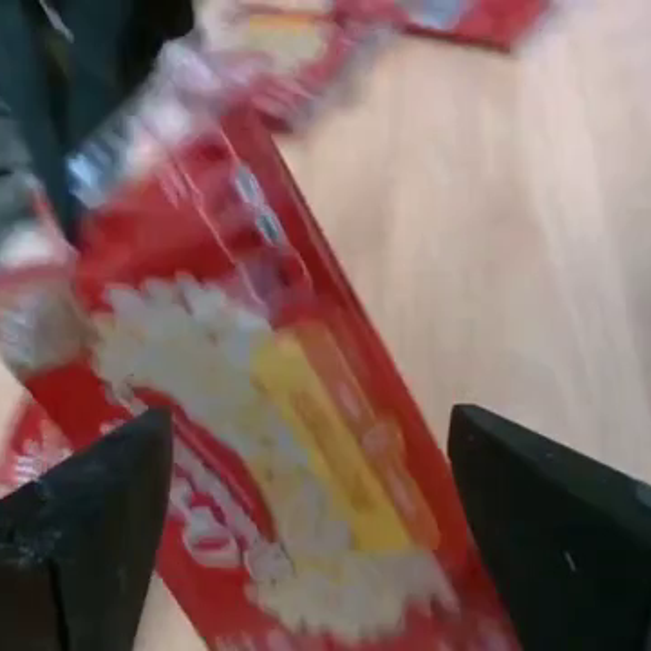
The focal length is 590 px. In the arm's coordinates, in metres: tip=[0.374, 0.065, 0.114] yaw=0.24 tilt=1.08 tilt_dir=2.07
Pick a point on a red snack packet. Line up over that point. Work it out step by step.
Red snack packet: at (319, 559)
Where the gripper would land: (361, 495)
Error right in the image: about -0.016 m
Error up in the image: about -0.010 m
Image right, in the arm's axes = (cos(yaw), sin(yaw)) = (cos(0.24), sin(0.24)) = (0.971, 0.238)
Image up, in the arm's axes = (-sin(yaw), cos(yaw)) = (-0.238, 0.971)
Move = error right * image right + error up * image up = -0.016 * (0.971, 0.238) + (-0.010) * (-0.238, 0.971) = (-0.013, -0.014) m
New position = tip + move = (0.374, 0.065) + (-0.013, -0.014) = (0.361, 0.051) m
Length of the move = sqrt((-0.013)^2 + (-0.014)^2) = 0.019 m
Lined up to begin with (within 0.02 m)? 0.019 < 0.02, so yes
